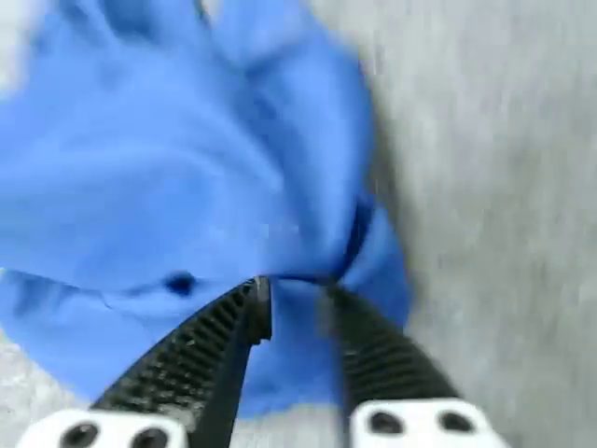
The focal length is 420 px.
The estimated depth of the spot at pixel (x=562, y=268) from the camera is 20.4 cm.
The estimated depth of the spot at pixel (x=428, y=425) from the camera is 7.3 cm.
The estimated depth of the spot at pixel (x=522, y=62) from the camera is 21.8 cm.
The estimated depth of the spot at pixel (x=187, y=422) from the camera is 7.6 cm.
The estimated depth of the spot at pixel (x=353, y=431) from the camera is 7.2 cm.
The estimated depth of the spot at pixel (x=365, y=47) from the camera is 23.2 cm.
